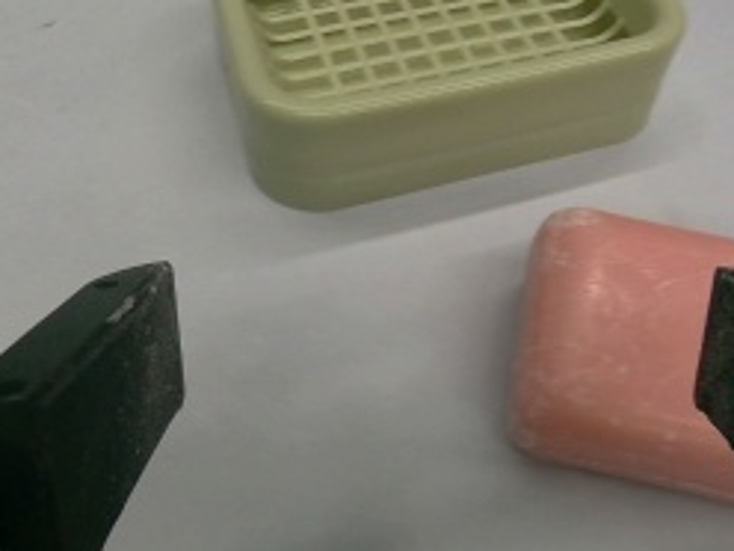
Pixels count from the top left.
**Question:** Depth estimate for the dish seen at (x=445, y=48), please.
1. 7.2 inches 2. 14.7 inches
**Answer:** 1. 7.2 inches

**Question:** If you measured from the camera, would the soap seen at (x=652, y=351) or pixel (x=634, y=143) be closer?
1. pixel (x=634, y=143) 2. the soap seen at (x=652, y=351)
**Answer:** 2. the soap seen at (x=652, y=351)

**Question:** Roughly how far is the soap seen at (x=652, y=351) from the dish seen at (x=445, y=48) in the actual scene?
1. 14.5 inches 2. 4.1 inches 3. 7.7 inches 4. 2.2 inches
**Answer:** 2. 4.1 inches

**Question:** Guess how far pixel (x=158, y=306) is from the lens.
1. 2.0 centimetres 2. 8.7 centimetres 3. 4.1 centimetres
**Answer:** 2. 8.7 centimetres

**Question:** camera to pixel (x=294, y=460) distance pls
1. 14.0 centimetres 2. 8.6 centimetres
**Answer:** 1. 14.0 centimetres

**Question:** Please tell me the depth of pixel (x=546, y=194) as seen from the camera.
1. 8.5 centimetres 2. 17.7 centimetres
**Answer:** 2. 17.7 centimetres

